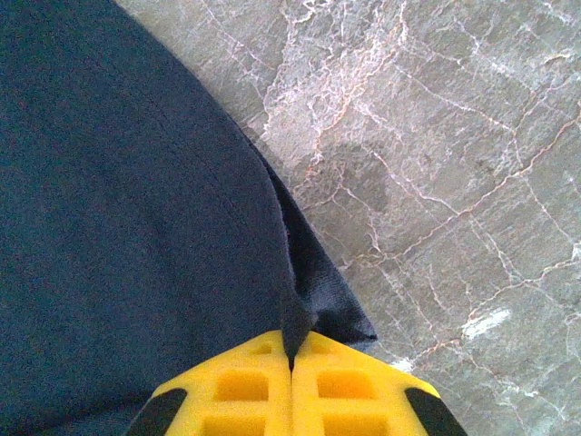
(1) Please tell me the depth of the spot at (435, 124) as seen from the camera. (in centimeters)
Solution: Depth: 11.3 cm.
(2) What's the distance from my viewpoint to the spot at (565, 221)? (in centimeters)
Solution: 11.1 cm, roughly.
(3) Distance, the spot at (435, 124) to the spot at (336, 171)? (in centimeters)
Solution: Estimated: 3.5 cm.
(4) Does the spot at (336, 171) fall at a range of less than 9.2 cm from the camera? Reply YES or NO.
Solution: NO
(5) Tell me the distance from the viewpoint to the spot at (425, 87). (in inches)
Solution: It's about 4.4 in away.
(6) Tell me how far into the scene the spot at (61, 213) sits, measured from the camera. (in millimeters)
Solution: I'd estimate 133 mm.
